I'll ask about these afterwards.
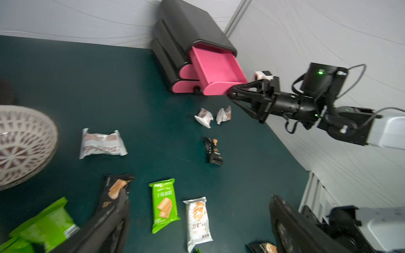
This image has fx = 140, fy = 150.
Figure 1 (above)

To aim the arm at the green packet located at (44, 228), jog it 19.5 centimeters left and 10.2 centimeters down.
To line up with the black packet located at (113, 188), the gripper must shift left.
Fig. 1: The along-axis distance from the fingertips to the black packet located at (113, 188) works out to 10.8 centimeters.
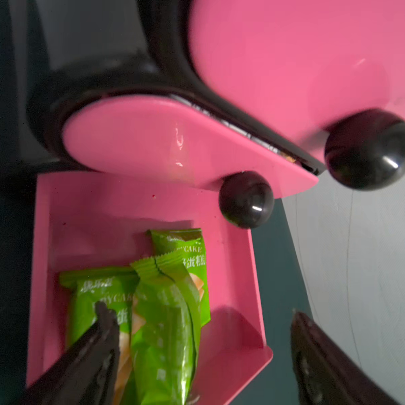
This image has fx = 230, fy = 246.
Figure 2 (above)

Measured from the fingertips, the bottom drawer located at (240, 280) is 12.1 centimeters away.
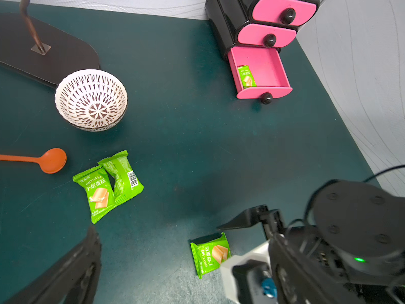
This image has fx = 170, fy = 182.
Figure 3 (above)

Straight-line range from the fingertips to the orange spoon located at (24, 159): 32.7 centimeters.
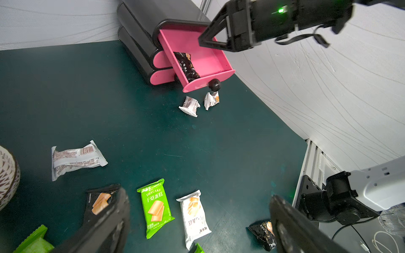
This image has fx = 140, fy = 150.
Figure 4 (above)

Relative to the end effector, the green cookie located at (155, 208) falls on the left.
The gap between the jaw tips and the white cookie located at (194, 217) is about 21.7 centimeters.
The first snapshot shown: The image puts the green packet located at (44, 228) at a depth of 17.6 centimeters.
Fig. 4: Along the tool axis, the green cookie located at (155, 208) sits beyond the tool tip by 10.2 centimeters.
